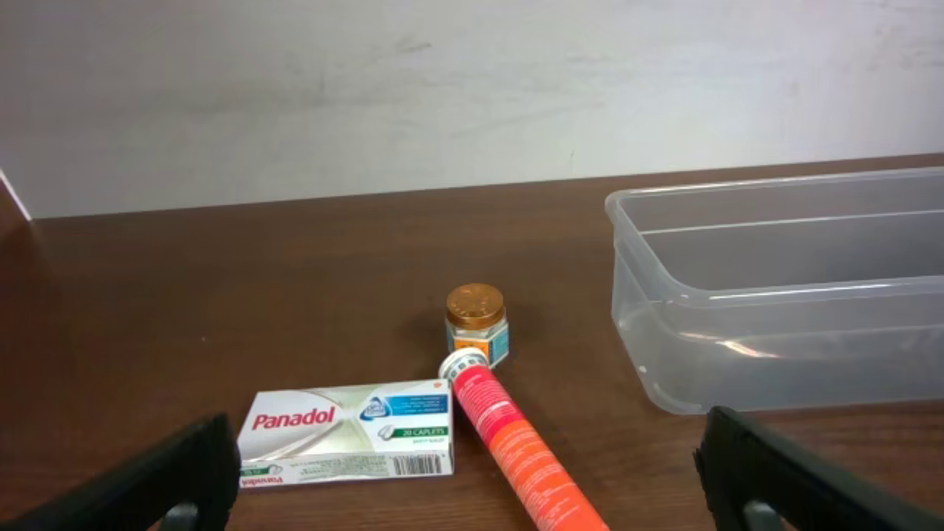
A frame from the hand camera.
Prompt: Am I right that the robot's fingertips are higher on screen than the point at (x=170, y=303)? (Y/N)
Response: N

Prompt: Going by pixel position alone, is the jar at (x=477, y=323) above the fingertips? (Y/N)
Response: Y

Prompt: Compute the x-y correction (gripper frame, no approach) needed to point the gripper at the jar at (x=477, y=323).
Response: 0.4cm to the right / 10.0cm down

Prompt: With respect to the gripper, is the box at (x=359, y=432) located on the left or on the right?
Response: Left

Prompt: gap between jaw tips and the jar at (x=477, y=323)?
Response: About 22.1cm

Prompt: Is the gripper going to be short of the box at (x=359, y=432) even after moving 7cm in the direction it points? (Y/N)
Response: Y

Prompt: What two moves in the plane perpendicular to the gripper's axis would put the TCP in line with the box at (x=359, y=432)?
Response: 6.2cm to the left / 12.7cm down

